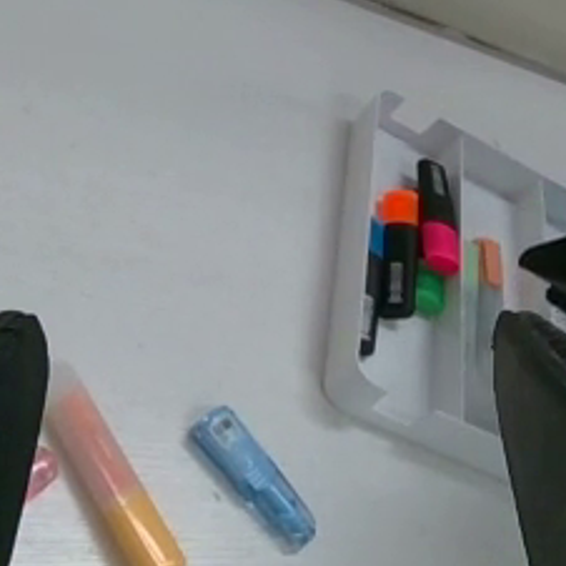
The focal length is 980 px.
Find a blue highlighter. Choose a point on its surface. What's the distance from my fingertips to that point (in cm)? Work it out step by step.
Where the fingertips would meet: pixel (266, 331), depth ≈ 14.9 cm
Blue highlighter: pixel (254, 477), depth ≈ 50.8 cm
Ahead = object depth − fingertip depth = 50.8 − 14.9 = 35.9 cm
Right of the fingertips ≈ -2.0 cm
Down from the fingertips ≈ 11.4 cm
Total distance = √(ahead² + right² + down²) = √(35.9² + (-2.0)² + 11.4²) = 37.7 cm
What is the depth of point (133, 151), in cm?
60.5
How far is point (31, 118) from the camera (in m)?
0.57
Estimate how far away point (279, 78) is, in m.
0.72
